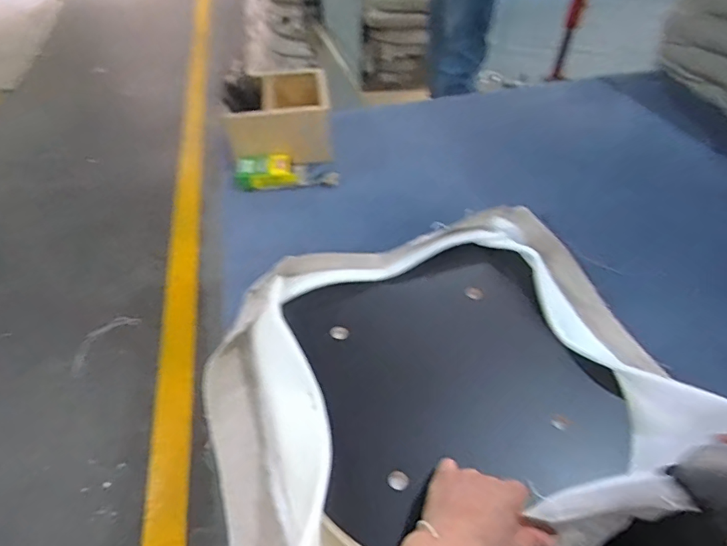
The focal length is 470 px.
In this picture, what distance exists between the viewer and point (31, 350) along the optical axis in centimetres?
164.4

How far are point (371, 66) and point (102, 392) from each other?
6.499 ft

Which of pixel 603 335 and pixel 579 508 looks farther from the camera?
pixel 603 335

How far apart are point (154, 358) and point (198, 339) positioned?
174 millimetres

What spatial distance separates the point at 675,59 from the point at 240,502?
4.677 feet

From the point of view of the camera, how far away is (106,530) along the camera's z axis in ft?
4.160

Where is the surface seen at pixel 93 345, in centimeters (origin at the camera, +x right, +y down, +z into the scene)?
(-96.0, 25.7, 161.7)

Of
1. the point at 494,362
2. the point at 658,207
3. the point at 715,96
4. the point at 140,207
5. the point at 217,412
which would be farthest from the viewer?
the point at 140,207

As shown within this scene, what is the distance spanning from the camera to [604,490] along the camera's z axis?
50.9 centimetres

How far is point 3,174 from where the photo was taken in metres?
2.273

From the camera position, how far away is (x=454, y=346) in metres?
0.775

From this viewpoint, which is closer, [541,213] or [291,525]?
[291,525]

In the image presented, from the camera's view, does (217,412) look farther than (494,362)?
No

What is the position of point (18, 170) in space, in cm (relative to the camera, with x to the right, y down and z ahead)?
(-167.7, -49.8, 219.0)

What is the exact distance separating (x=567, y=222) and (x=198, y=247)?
1.423m

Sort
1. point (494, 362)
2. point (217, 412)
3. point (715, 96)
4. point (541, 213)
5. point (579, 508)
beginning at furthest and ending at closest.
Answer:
1. point (541, 213)
2. point (715, 96)
3. point (494, 362)
4. point (217, 412)
5. point (579, 508)

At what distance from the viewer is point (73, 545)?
1.242 m

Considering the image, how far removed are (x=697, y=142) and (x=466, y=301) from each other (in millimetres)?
756

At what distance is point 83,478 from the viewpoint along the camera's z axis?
136.4cm

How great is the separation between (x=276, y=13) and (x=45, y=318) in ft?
5.398

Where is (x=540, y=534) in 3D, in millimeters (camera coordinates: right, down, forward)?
(182, 269, 500)

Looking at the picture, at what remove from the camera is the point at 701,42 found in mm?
1143

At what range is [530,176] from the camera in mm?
1355
